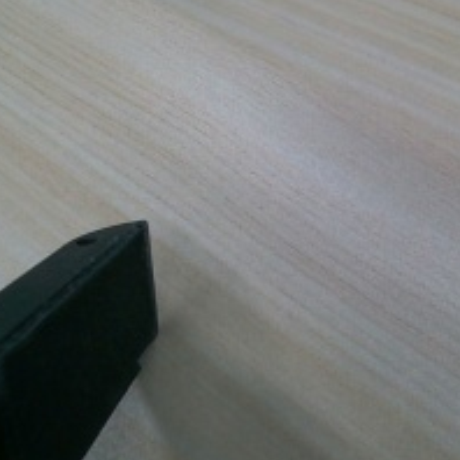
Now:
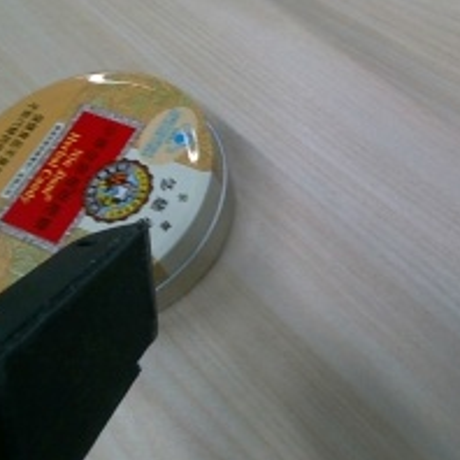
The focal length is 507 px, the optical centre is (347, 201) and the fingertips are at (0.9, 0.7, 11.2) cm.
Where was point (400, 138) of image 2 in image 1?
[134, 40]
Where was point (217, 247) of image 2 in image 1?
out of view
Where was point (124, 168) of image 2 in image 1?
out of view
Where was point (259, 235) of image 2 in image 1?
out of view
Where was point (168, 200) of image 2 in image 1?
out of view
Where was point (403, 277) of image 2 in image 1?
[116, 191]
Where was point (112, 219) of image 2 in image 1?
out of view
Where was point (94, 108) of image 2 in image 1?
out of view
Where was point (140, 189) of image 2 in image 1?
out of view
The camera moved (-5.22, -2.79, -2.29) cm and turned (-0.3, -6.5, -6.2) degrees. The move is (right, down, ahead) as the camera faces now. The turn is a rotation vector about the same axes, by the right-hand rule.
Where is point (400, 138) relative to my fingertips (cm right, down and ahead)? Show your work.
Match in image 1: (134, 40)
Lens distortion: small
With the camera's turn undone = (134, 40) rotated by (0.3, 6.5, 6.2) degrees = (216, 25)
Shift in x = 216 - 400 = -184 px
Pixels from centre = 216 - 347 = -131 px
Depth = (focal length × move right - pixels from centre × move ahead) / shift = (507 × (-5.22) - (-131) × (-2.29)) / (-184) = (-2646.54 - 299.99) / (-184) = -2946.53 / (-184) = 16.0 cm
Right of the camera = (x - centre x) × depth / focal length = (400 - 347) × 16.0 / 507 = 1.7 cm
Down from the camera = (y - centre y) × depth / focal length = (138 - 201) × 16.0 / 507 = -2.0 cm
Offset = (right, down, depth) - fingertips = (1.7, -2.0, 16.0) - (0.9, 0.7, 11.2) = (0.8, -2.7, 4.8) cm
Between the fingers? no
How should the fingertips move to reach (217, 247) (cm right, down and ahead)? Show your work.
Match in image 1: out of view, so can't triangulate
Depth by eye ≈ 13.8 cm
Right of the camera = (x - centre x) × depth / focal length = (217 - 347) × 13.8 / 507 = -3.5 cm
Down from the camera = (y - centre y) × depth / focal length = (247 - 201) × 13.8 / 507 = 1.3 cm
Offset = (right, down, depth) - fingertips = (-3.5, 1.3, 13.8) - (0.9, 0.7, 11.2) = (-4.4, 0.6, 2.6) cm
Between the fingers? no
